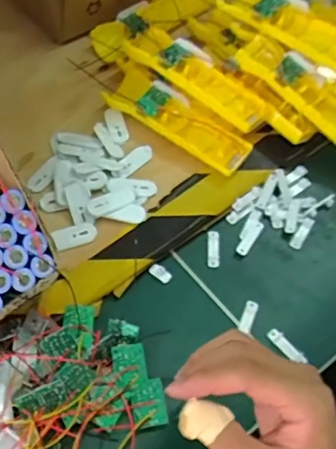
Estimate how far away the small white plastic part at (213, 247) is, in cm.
47.2
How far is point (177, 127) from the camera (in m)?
0.508
